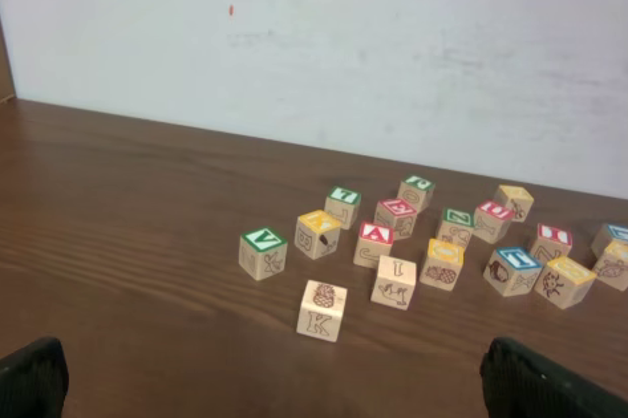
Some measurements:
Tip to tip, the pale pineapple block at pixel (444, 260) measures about 4.1 centimeters.
